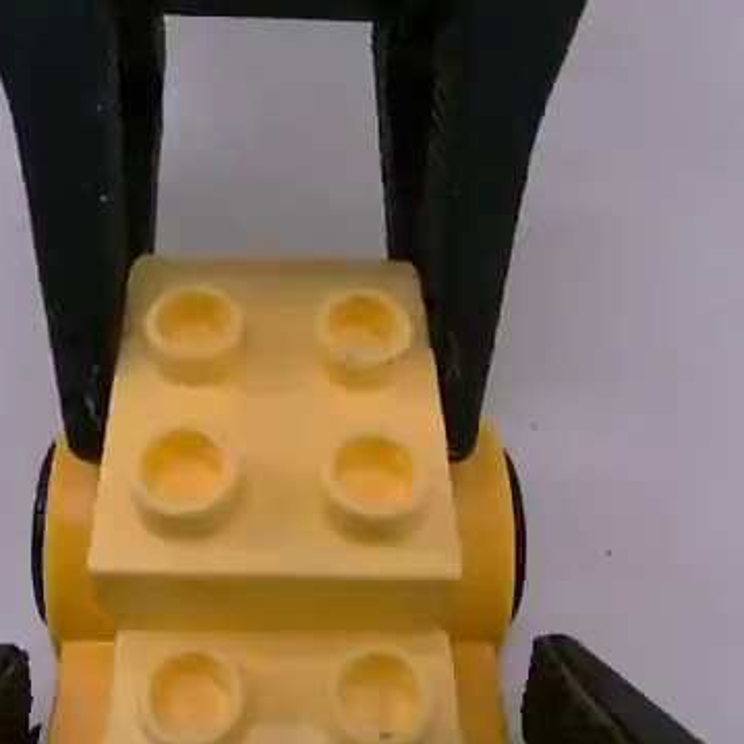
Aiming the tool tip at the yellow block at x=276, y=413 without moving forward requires 0cm to the left and 4cm up.
